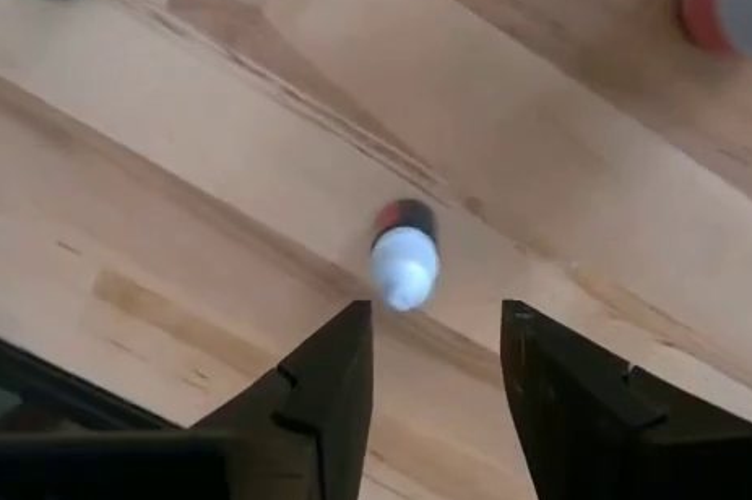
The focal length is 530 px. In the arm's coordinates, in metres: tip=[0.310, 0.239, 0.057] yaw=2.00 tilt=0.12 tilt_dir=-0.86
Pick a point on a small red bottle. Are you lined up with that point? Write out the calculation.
Small red bottle: pixel (401, 252)
Going straight down, the gripper lands at: (449, 215)
Offset right in the image ~ -0.011 m
Offset up in the image ~ 0.002 m
Image right, in the arm's axes = (cos(yaw), sin(yaw)) = (cos(2.00), sin(2.00)) = (-0.416, 0.909)
Image up, in the arm's axes = (-sin(yaw), cos(yaw)) = (-0.909, -0.416)
Move = offset right * image right + offset up * image up = -0.011 * (-0.416, 0.909) + 0.002 * (-0.909, -0.416) = (0.003, -0.011) m
New position = tip + move = (0.310, 0.239) + (0.003, -0.011) = (0.313, 0.228) m
Length of the move = sqrt(0.003**2 + (-0.011)**2) = 0.011 m
Lined up (within 0.02 m)? 0.011 < 0.02, so yes
